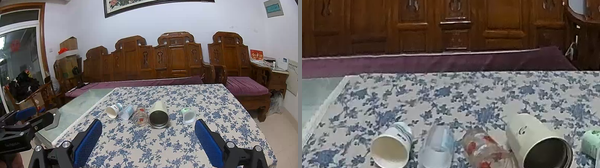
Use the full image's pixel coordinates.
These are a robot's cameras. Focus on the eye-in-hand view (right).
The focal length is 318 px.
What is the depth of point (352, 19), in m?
1.595
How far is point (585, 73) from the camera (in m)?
1.003
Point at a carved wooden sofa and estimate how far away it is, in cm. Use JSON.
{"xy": [417, 5], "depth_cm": 158.7}
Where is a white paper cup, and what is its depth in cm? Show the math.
Position in the image: (393, 146)
Opposite edges: (381, 133), (406, 164)
Apparent size = sqrt((406 - 381)^2 + (164 - 133)^2) = 40 px
True size ≈ 7.0 cm
Depth = focal length * true size / apparent size = 318 * 7.0 / 40 = 55.6 cm
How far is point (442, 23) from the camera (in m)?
1.603
